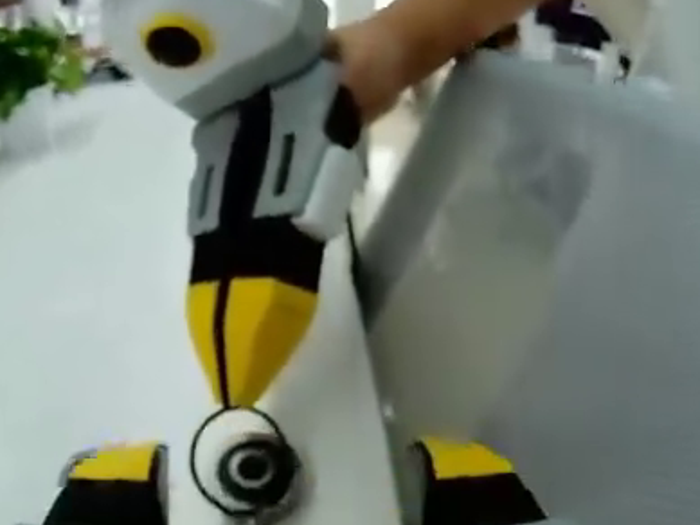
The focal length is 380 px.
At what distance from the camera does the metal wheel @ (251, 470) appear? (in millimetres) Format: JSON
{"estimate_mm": 140}
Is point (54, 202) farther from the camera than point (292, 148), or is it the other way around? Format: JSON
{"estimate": "point (54, 202)"}
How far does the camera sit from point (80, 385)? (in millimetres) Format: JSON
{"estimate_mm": 174}
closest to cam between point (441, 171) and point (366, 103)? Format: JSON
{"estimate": "point (366, 103)"}
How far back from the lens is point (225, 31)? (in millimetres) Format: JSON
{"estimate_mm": 115}
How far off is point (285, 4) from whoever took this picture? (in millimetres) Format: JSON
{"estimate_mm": 114}
